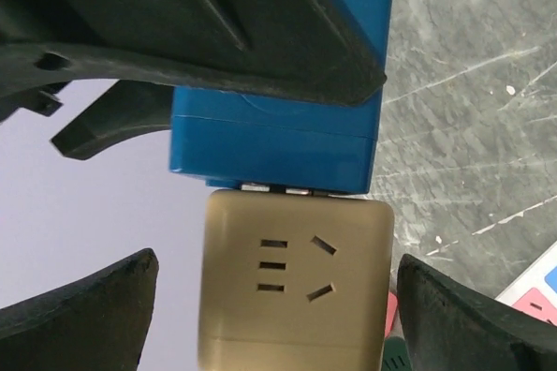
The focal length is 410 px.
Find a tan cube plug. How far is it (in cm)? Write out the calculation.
Pixel: (296, 266)
Edge pixels: (201, 283), (387, 297)
Apparent size = sqrt((387 - 201)^2 + (297 - 283)^2) = 187 px
Real size: about 5.5 cm
Depth = focal length * real size / apparent size = 410 * 5.5 / 187 = 12.1 cm
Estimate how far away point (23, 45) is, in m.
0.09
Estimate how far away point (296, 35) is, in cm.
10.5
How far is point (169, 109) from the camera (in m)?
0.17
